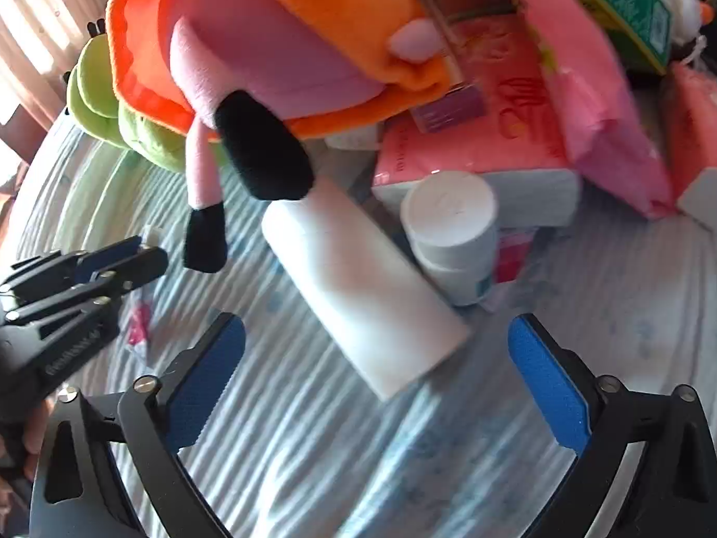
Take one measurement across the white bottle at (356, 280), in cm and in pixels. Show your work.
Actual span ≈ 4.2 cm
Edge pixels: (316, 313), (397, 249)
Span in pixels = √((397 − 316)² + (313 − 249)²) = 103 px
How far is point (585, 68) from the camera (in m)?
0.075
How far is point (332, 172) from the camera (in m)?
0.190
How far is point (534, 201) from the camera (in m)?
0.122
